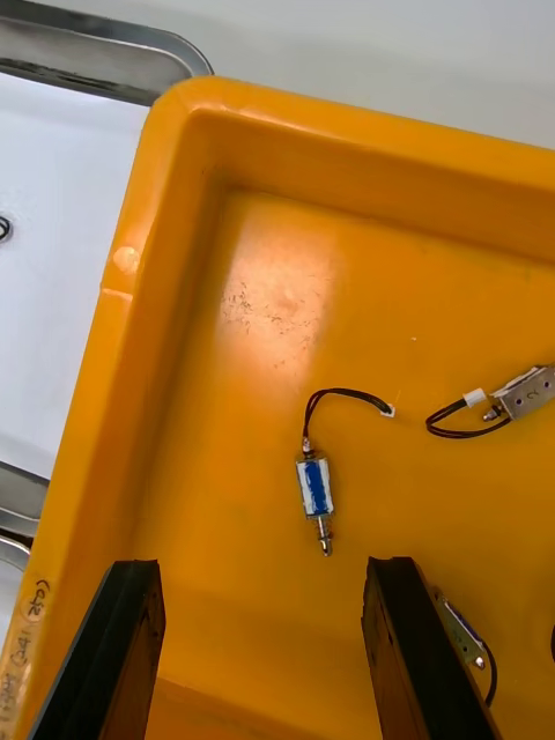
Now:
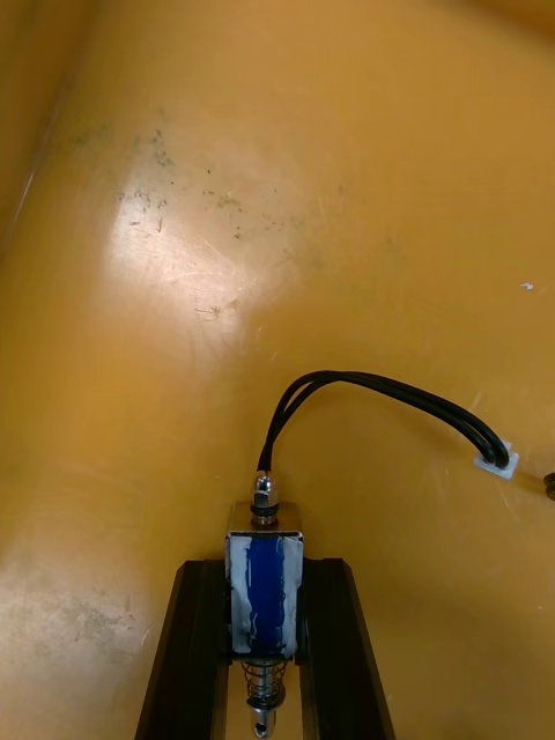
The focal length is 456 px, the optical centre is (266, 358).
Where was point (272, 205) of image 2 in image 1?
[295, 317]
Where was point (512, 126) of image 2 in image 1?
[399, 267]
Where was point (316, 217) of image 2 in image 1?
[315, 320]
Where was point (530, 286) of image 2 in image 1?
[418, 337]
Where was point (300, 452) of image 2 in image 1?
[321, 425]
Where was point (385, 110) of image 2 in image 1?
[340, 268]
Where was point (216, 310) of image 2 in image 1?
[276, 366]
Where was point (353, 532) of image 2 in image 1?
[350, 460]
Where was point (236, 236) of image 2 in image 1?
[281, 333]
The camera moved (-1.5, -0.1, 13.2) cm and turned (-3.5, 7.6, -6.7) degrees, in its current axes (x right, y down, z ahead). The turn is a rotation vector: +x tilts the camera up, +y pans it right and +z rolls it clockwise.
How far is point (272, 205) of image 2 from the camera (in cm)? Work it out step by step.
Same point in image 1: (295, 317)
Lens distortion: small
Corrected for the turn = (295, 317) rotated by (3.5, -7.6, 6.7) degrees = (241, 289)
Parallax in y = 289 - 205 = 84 px
Pixels from centre = 289 - 358 = -69 px
Depth = (focal length * move down - pixels from centre * move ahead) / parallax = (456 * (-0.1) - (-69) * 13.2) / 84 = (-45.6 - (-910.8)) / 84 = 865.2 / 84 = 10.3 cm
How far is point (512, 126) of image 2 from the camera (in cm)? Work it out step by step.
Same point in image 1: (399, 267)
Lens distortion: small
Corrected for the turn = (399, 267) rotated by (3.5, -7.6, 6.7) degrees = (348, 253)
Parallax in x = 348 - 512 = -164 px
Pixels from centre = 348 - 266 = 82 px
Depth = (focal length * move right - pixels from centre * move ahead) / parallax = (456 * (-1.5) - 82 * 13.2) / (-164) = (-684 - 1082.4) / (-164) = -1766.4 / (-164) = 10.8 cm
